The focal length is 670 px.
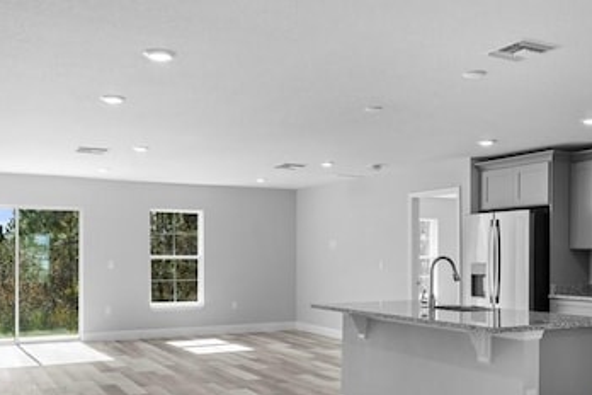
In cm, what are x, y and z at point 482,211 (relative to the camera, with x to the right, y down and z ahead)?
(209, 17, 761)

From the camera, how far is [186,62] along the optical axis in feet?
12.9

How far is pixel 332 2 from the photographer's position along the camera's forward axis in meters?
3.05

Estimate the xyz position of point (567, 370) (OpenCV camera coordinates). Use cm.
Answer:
(162, 103, 396)

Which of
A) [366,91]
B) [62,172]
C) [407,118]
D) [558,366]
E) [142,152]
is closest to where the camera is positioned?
[558,366]

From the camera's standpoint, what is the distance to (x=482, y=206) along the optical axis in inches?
300

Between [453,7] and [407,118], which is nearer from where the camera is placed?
[453,7]

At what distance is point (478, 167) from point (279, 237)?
4328mm

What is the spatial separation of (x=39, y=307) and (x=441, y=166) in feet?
18.9

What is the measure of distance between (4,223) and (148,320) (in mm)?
2464

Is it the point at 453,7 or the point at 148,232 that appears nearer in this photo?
the point at 453,7

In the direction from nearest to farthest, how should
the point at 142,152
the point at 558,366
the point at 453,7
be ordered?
the point at 453,7 → the point at 558,366 → the point at 142,152

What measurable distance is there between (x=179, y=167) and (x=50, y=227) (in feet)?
7.82

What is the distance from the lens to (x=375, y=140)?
6.47 m

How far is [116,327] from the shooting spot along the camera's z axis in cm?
969

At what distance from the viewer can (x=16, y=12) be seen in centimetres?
315

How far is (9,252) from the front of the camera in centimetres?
910

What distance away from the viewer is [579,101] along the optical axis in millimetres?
4850

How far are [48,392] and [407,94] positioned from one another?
409 cm

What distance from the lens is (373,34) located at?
11.4ft

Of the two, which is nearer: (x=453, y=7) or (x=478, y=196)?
(x=453, y=7)

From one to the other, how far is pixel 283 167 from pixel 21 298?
4088 millimetres

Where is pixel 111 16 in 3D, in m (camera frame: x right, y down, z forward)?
(-0.86, -0.84, 3.21)
